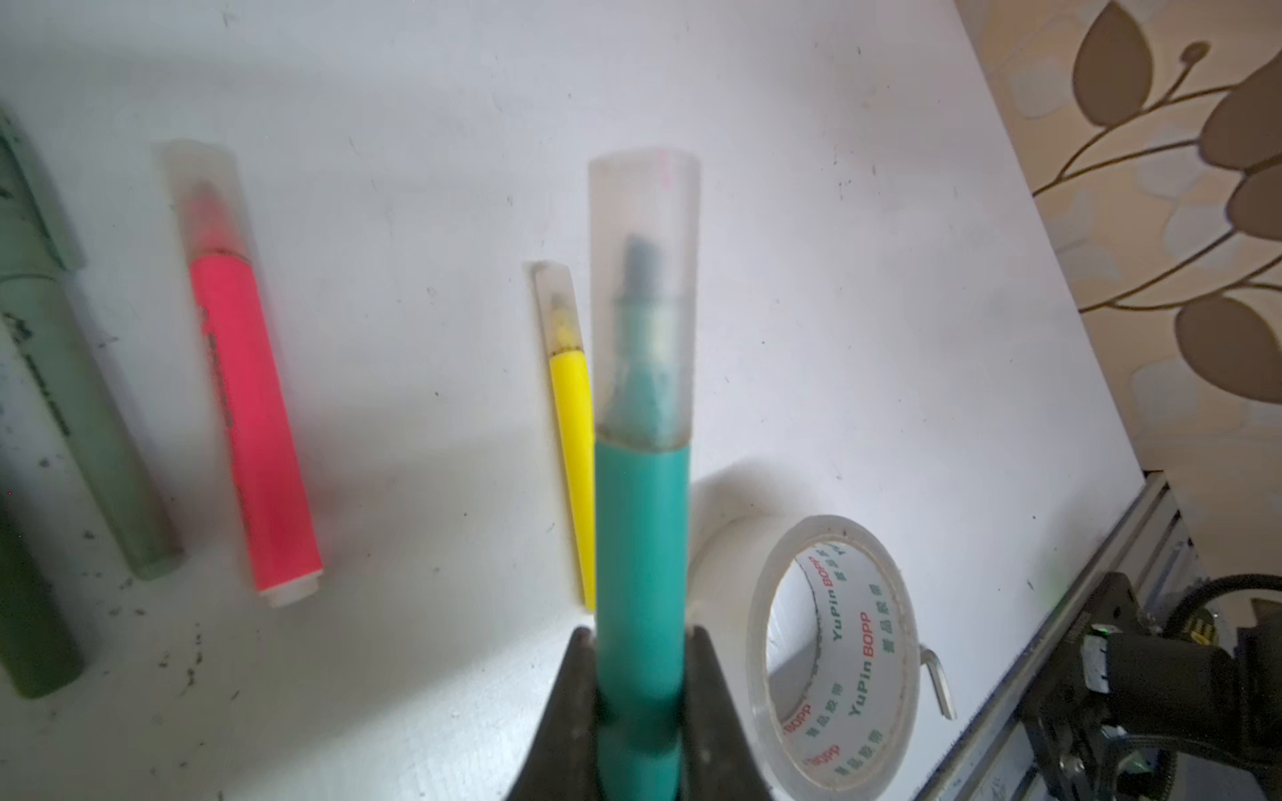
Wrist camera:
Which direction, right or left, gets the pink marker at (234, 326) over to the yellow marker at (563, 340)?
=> Right
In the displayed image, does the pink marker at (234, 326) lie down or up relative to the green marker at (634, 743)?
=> Up
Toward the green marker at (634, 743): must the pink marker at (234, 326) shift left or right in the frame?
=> Right
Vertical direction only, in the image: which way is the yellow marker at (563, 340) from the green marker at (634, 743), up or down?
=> Up
